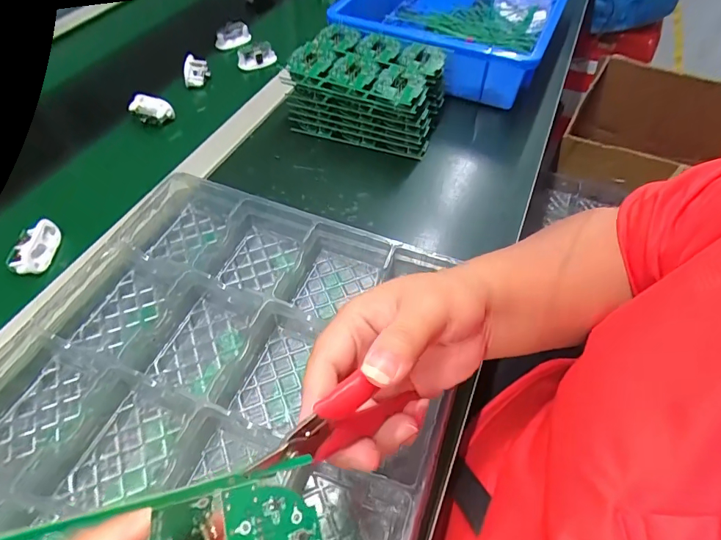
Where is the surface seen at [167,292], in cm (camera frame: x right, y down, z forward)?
(-16.9, 2.0, 37.5)

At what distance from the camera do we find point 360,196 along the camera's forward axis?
48.9cm

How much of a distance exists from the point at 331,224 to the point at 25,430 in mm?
274

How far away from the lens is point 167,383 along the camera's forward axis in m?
0.328

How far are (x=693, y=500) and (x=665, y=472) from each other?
0.012 m

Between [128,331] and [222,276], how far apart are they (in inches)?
3.45

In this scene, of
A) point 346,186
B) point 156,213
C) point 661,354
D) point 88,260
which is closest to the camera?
point 661,354

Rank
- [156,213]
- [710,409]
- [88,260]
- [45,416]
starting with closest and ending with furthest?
[710,409], [45,416], [88,260], [156,213]

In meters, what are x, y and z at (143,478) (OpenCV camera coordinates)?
(-0.145, 0.139, 0.287)

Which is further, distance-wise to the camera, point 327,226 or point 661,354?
point 327,226

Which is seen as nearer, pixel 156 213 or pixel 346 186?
pixel 156 213

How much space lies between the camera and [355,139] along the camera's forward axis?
53.1 centimetres

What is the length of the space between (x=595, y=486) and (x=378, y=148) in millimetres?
422

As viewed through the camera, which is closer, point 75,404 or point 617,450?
point 617,450

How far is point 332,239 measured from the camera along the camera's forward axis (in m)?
0.392

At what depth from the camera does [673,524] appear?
0.175 m

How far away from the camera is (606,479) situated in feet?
0.648

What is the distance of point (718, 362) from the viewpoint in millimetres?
190

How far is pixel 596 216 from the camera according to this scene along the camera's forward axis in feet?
1.154

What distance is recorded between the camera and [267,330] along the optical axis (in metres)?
0.352

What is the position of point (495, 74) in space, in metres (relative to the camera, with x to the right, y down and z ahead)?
(0.169, -0.245, 0.536)

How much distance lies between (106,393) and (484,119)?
54.9cm

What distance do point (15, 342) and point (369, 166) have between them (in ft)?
1.257
